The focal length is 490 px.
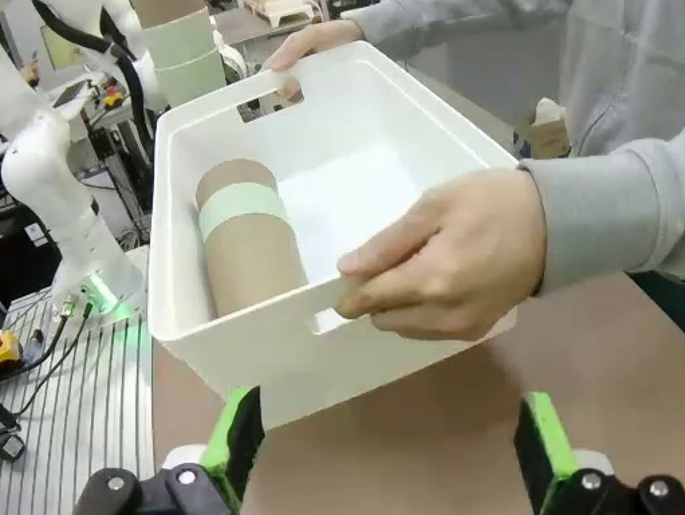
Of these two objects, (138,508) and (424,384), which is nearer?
(138,508)

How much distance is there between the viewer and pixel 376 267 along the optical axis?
9.98 inches

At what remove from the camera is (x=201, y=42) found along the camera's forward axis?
525 mm

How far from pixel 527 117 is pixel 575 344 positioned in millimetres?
2248

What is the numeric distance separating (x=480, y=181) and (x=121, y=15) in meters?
2.274

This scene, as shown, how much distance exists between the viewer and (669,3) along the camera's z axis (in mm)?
346

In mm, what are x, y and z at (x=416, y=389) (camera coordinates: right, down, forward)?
(77, 140, 493)

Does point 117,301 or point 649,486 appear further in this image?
point 117,301

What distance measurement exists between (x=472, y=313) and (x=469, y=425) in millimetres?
254

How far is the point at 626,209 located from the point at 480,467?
0.939ft

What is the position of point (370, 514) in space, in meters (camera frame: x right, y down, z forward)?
(0.024, 0.233, 0.394)

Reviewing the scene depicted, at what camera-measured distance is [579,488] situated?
0.271ft

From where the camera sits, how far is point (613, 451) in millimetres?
379

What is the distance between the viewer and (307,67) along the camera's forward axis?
529 mm

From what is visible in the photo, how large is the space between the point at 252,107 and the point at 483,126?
2716 millimetres

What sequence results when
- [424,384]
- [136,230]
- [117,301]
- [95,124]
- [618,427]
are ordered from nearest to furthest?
[618,427]
[424,384]
[117,301]
[95,124]
[136,230]

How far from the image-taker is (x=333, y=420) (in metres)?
0.483

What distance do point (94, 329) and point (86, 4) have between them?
61.4 cm

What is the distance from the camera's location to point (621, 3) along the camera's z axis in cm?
40.5

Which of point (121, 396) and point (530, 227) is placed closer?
point (530, 227)

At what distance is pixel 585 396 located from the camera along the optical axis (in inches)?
17.11

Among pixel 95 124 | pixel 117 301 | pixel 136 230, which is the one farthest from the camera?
pixel 136 230

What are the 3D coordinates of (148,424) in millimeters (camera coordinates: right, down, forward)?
(-310, 265, 692)
